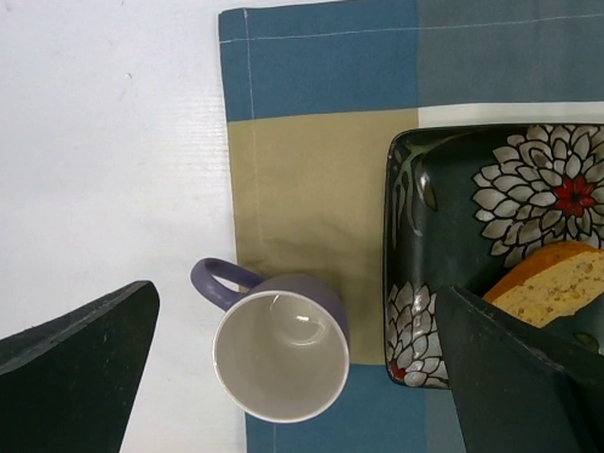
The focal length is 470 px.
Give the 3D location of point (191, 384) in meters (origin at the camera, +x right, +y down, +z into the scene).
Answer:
(-0.092, 0.133, 0.395)

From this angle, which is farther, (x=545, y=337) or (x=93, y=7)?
(x=93, y=7)

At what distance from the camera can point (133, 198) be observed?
38.1cm

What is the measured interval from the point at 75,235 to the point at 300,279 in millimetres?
198

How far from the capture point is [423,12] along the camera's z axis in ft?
1.109

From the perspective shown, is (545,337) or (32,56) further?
(32,56)

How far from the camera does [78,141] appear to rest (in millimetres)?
382

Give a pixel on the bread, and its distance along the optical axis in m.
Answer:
[548,285], 0.307 m

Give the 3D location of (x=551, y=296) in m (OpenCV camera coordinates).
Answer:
(0.169, 0.047, 0.314)

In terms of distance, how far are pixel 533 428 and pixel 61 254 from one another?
39.5 centimetres

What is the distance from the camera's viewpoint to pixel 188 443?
402 mm

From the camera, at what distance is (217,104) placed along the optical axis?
1.196 ft

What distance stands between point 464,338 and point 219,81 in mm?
296

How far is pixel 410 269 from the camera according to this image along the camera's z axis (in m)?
0.347

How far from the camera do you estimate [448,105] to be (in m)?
0.342

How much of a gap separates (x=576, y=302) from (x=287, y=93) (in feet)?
0.833

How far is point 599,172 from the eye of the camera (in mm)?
324
